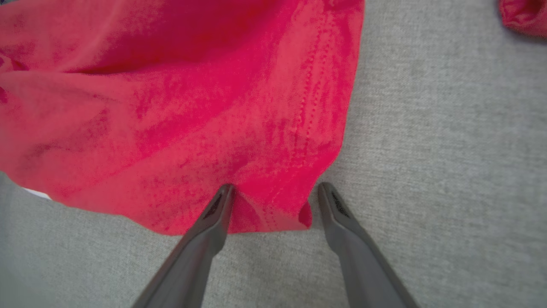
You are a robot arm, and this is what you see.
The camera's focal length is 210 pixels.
I'm checking: the spot at pixel (386, 75) further than 230 mm from the camera? Write 1 for yes and 0 for no.

0

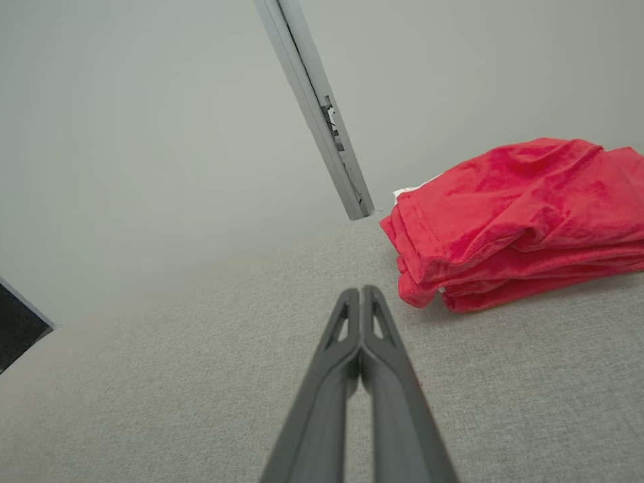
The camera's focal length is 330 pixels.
I'm checking: the garment at (551, 215) further than 90 mm from the camera? Write 1 for yes and 0 for no.

1

